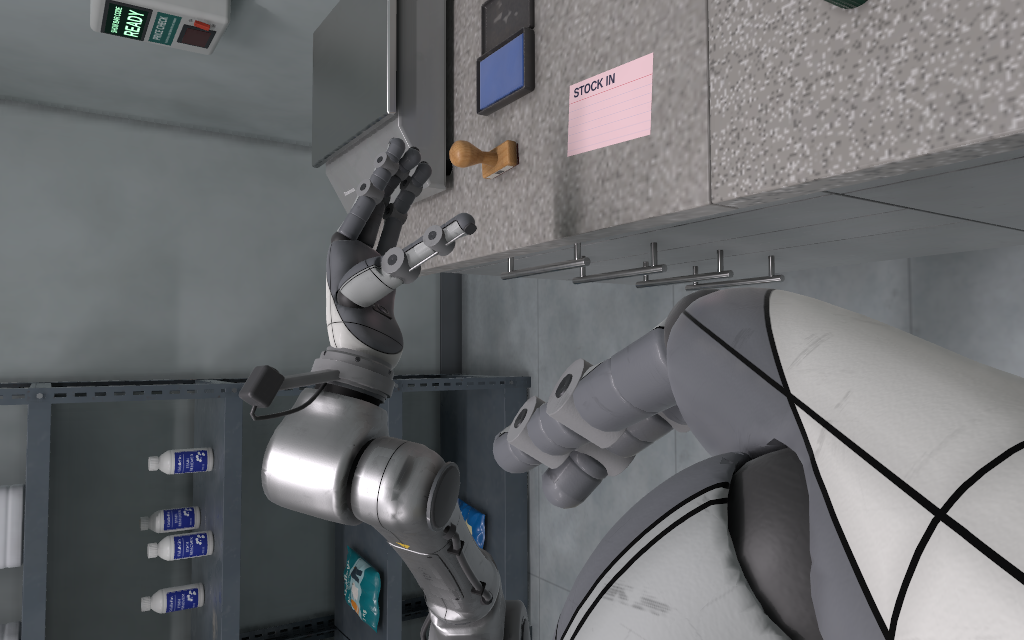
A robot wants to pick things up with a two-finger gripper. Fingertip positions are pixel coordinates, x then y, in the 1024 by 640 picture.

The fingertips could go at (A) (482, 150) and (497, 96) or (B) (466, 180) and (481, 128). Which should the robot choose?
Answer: B

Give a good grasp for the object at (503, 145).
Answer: [[472, 137], [475, 177]]

